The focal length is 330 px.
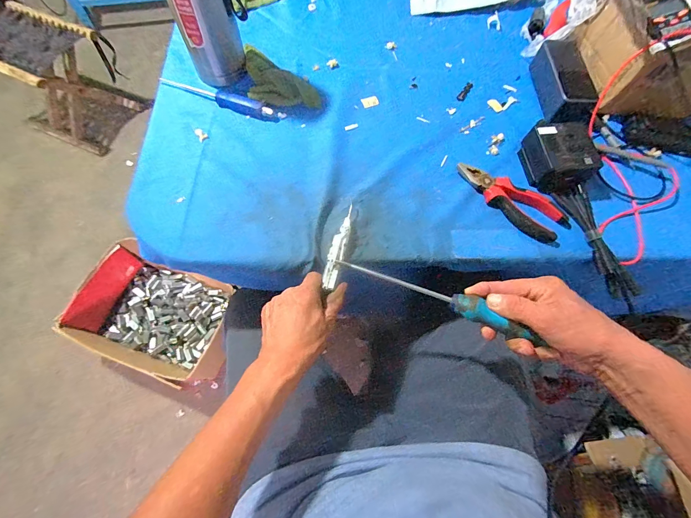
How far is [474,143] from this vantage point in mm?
493

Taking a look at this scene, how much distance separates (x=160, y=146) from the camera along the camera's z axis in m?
0.473

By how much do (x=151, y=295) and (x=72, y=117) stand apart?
77.2 cm

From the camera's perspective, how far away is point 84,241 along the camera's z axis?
1141mm

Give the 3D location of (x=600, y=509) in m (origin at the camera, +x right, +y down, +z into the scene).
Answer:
(0.515, 0.507, 0.666)

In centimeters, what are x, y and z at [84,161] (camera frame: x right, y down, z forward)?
(-92.7, -34.8, 117.3)

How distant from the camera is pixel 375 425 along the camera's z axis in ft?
1.444

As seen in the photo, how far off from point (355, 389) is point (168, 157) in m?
0.419

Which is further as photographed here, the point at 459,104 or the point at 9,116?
the point at 9,116

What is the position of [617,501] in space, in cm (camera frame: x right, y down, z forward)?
(54.7, 48.9, 66.4)

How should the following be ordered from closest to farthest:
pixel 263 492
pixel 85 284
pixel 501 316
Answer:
pixel 501 316 → pixel 263 492 → pixel 85 284

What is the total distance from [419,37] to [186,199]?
0.478 metres

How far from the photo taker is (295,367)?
0.331 metres

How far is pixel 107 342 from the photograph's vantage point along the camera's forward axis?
89.0cm

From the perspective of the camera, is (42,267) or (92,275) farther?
(42,267)

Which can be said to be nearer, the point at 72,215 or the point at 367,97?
the point at 367,97

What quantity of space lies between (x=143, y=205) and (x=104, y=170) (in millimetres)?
1035

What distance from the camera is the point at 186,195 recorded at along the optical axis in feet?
1.439

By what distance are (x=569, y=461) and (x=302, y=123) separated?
90.7cm

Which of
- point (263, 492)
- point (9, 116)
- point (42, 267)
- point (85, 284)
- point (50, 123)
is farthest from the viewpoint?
point (9, 116)

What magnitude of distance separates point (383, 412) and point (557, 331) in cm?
25.3

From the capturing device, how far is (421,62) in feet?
1.818

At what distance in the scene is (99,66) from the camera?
1.154m
